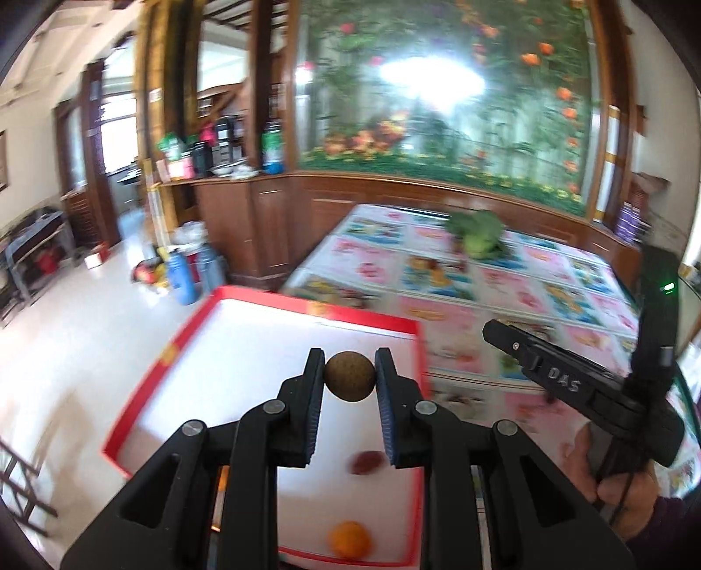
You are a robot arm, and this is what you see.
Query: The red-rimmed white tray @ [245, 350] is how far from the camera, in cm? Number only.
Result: 28.2
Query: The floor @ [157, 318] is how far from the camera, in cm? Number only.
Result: 142.3
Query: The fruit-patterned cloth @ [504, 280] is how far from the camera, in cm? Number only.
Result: 45.3
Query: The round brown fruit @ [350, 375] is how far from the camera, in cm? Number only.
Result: 10.9
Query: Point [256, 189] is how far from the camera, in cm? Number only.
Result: 138.3
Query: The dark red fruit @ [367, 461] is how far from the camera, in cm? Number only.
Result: 19.2
